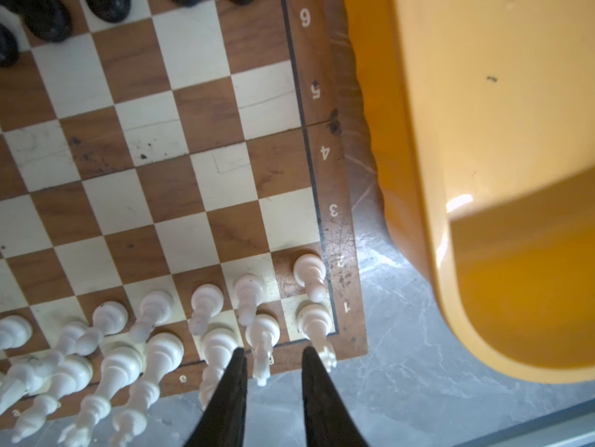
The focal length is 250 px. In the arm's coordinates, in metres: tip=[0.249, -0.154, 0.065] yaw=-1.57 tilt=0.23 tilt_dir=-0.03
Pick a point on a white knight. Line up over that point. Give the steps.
White knight: pixel (263, 333)
Going straight down, the gripper lands at: (272, 305)
Gap right in the image ~ -0.005 m
Gap up in the image ~ -0.008 m
Image right, in the arm's axes = (cos(yaw), sin(yaw)) = (cos(-1.57), sin(-1.57)) = (0.001, -1.000)
Image up, in the arm's axes = (-sin(yaw), cos(yaw)) = (1.000, 0.001)
Move = gap right * image right + gap up * image up = -0.005 * (0.001, -1.000) + (-0.008) * (1.000, 0.001) = (-0.008, 0.005) m
New position = tip + move = (0.249, -0.154) + (-0.008, 0.005) = (0.241, -0.149) m
Length of the move = sqrt((-0.008)**2 + 0.005**2) = 0.009 m
Lined up before moving (within 0.02 m)? 0.009 < 0.02, so yes
